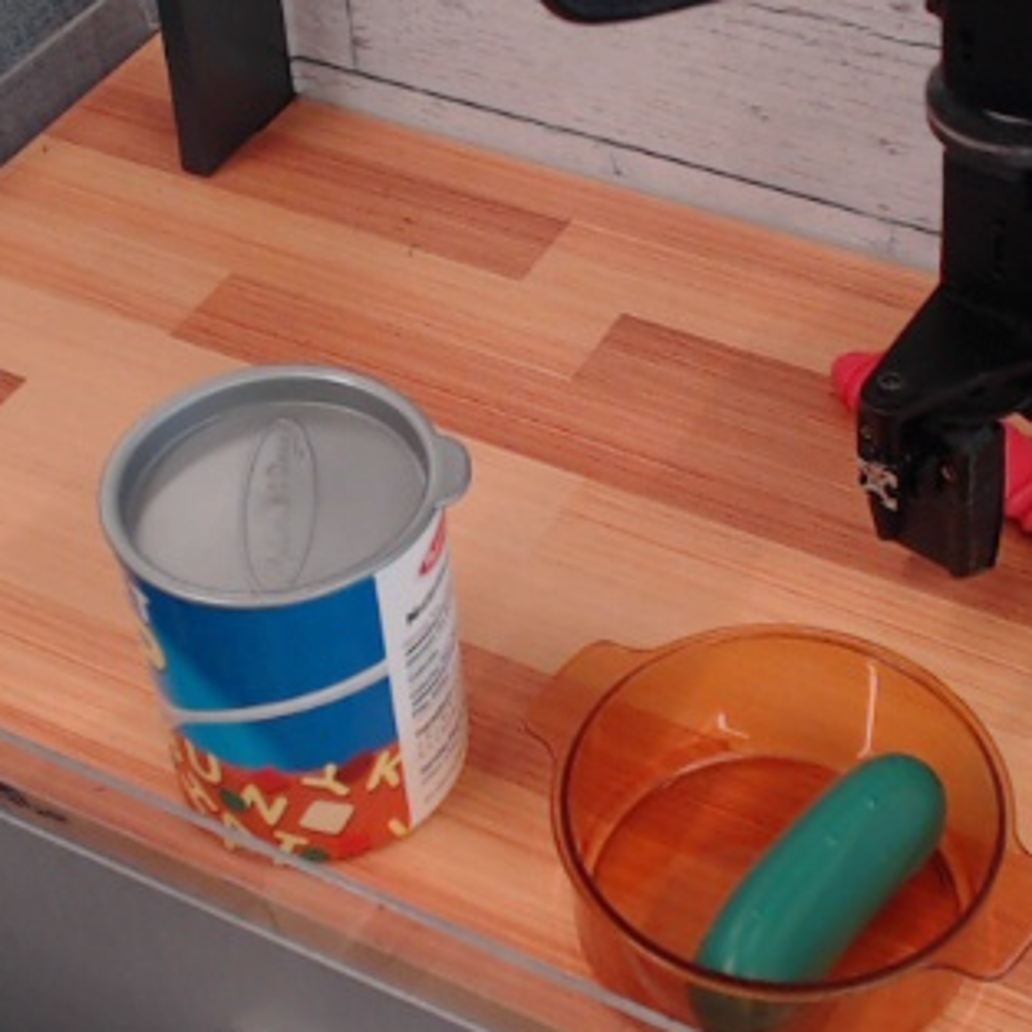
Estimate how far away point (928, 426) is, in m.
0.41
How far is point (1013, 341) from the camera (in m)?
0.41
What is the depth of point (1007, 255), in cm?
40.2
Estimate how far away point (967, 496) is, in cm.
41.7
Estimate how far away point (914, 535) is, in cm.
45.1
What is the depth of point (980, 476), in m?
0.42
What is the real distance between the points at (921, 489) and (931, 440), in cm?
1.6
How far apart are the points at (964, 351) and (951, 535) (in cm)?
5.3
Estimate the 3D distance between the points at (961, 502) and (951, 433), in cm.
1.7
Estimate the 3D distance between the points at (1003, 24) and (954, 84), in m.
0.02
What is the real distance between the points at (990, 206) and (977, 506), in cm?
6.4
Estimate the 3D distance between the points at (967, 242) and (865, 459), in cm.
4.9
